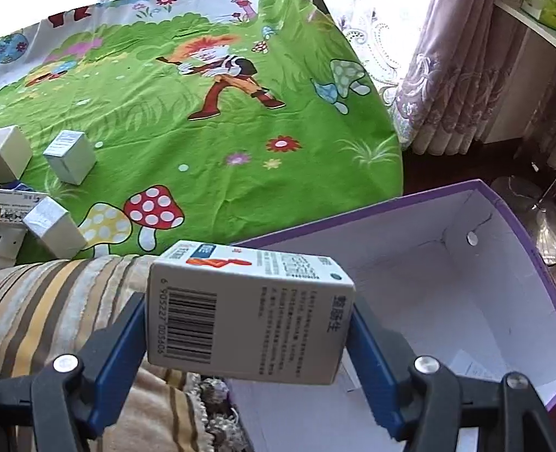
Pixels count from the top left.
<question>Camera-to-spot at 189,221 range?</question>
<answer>approx. 0.291 m</answer>
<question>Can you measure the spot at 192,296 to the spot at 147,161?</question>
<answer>approx. 0.269 m</answer>
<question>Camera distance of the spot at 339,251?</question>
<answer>approx. 0.336 m</answer>
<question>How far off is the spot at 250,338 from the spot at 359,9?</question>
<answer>approx. 0.983 m</answer>
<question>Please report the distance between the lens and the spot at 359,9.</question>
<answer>approx. 0.798 m</answer>
